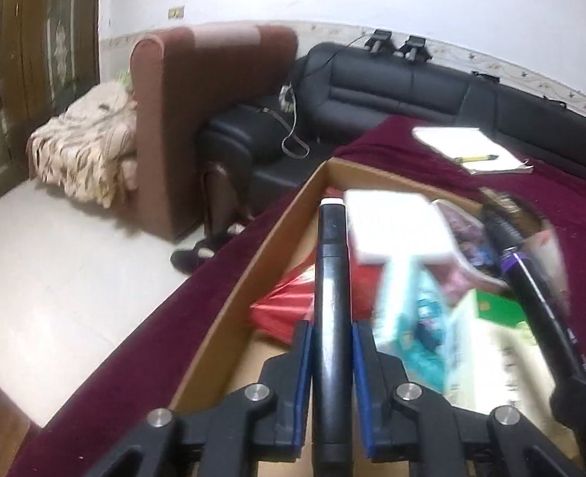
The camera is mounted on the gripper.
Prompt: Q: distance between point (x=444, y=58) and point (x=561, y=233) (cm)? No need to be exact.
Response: Best guess: 145 cm.

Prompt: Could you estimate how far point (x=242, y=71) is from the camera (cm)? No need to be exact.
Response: Its depth is about 132 cm.

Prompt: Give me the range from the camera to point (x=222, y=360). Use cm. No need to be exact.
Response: About 15 cm from the camera.

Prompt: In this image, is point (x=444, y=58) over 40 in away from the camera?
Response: yes

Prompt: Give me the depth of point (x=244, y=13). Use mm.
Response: Depth: 1677 mm.

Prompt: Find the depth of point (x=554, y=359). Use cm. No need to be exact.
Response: That's 8 cm.

